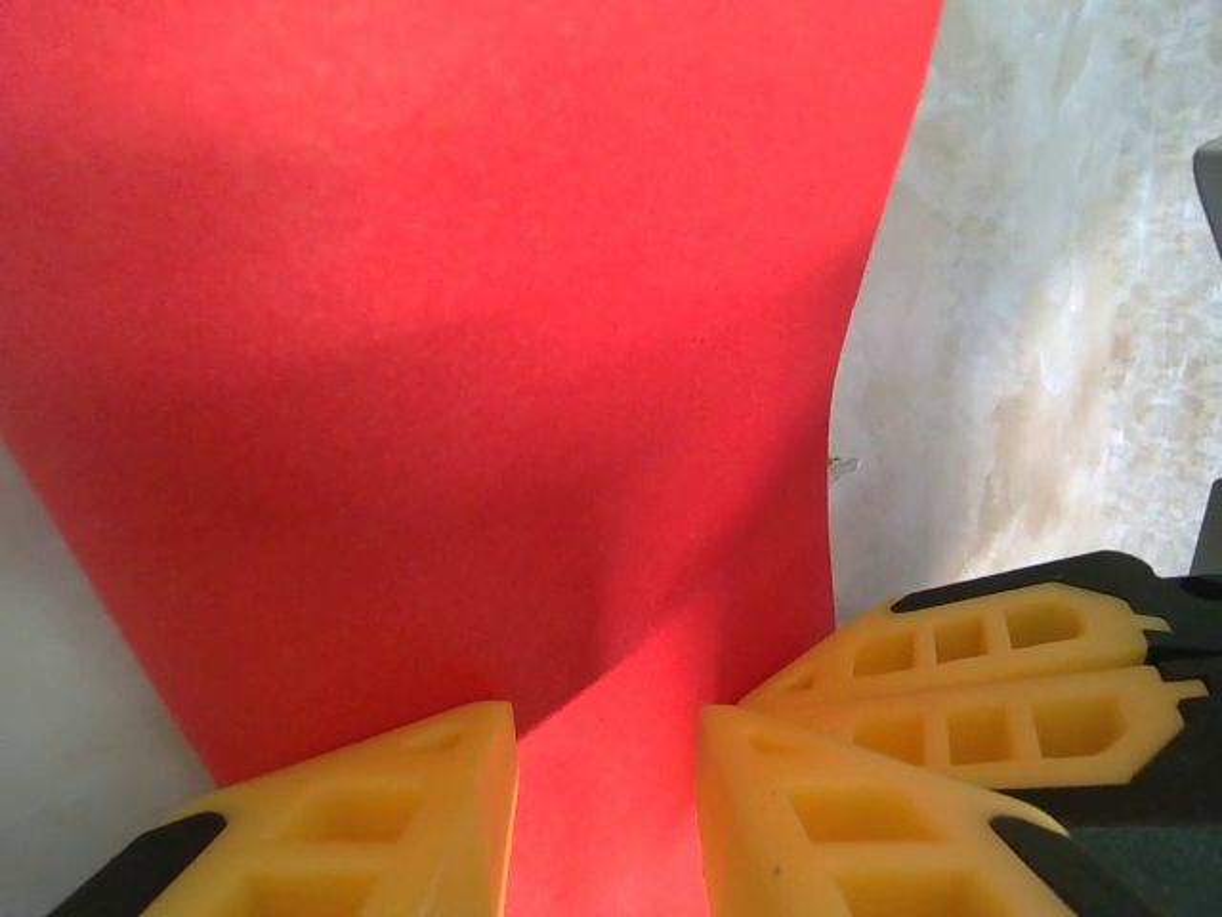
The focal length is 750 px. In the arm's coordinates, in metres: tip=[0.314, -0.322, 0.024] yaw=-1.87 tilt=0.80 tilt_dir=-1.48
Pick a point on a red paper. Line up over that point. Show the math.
Red paper: at (478, 344)
Spot straight below the gripper: (564, 716)
Error right in the image: about -0.014 m
Error up in the image: about 0.049 m
Image right, in the arm's axes = (cos(yaw), sin(yaw)) = (cos(-1.87), sin(-1.87)) = (-0.295, -0.956)
Image up, in the arm's axes = (-sin(yaw), cos(yaw)) = (0.956, -0.295)
Move = error right * image right + error up * image up = -0.014 * (-0.295, -0.956) + 0.049 * (0.956, -0.295) = (0.051, -0.001) m
New position = tip + move = (0.314, -0.322) + (0.051, -0.001) = (0.365, -0.323) m
Length of the move = sqrt(0.051^2 + (-0.001)^2) = 0.051 m
Lined up already (within 0.02 m)? 0.051 >= 0.02, so no
